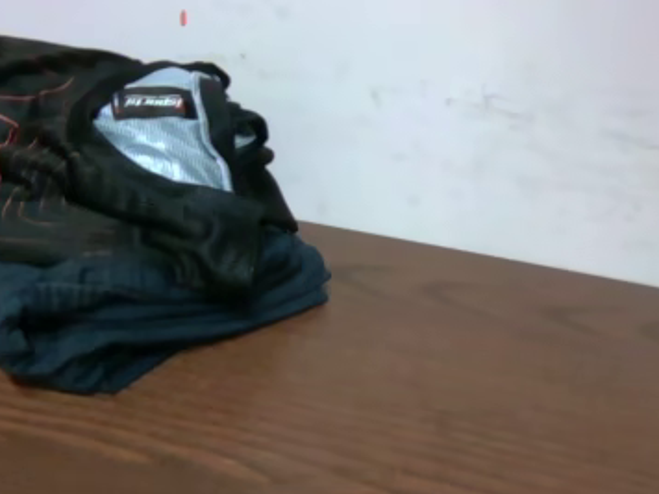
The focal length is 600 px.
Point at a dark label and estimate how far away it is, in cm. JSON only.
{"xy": [141, 102], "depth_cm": 39.7}
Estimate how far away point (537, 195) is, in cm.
59.6
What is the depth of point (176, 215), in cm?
37.0
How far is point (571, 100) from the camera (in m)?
0.551
